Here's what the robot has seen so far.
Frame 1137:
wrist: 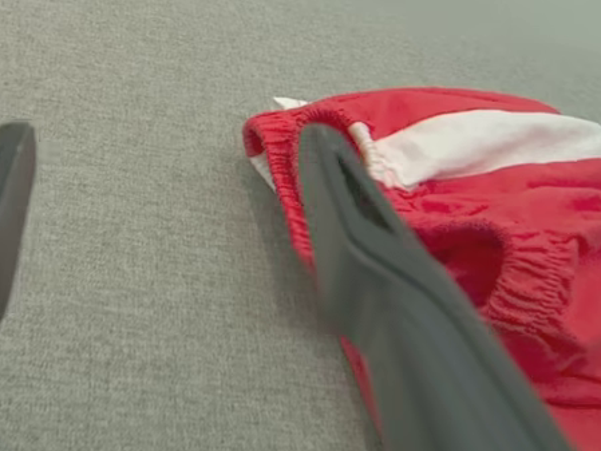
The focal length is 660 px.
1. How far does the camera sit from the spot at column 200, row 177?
25.2 centimetres
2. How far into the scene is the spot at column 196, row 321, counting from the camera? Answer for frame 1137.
21.1 centimetres
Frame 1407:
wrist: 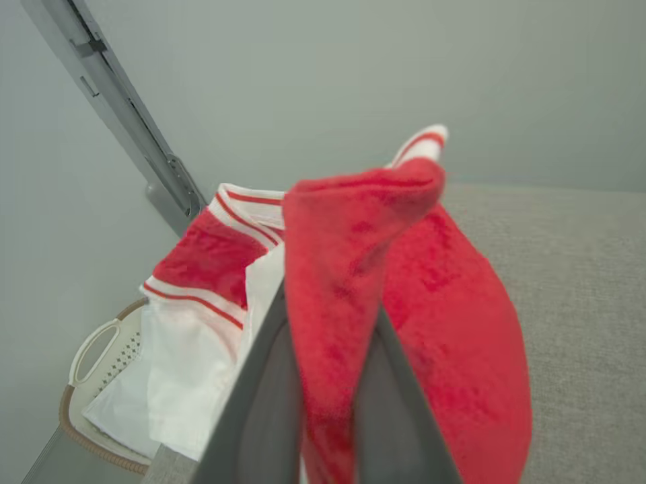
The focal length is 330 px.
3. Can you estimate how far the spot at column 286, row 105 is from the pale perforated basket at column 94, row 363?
57.0 centimetres
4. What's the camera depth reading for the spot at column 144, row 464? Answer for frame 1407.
40.8 centimetres
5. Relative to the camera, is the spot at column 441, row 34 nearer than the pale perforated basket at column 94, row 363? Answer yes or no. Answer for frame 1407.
Yes
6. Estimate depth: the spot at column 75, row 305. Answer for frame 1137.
19.6 centimetres
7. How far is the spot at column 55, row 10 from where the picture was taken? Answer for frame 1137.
29.7 centimetres
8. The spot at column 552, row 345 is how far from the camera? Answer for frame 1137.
20.0 centimetres
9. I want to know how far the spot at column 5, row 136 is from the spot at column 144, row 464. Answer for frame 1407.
48.1 centimetres
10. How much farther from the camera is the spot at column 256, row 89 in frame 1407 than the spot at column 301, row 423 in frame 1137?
37.5 centimetres
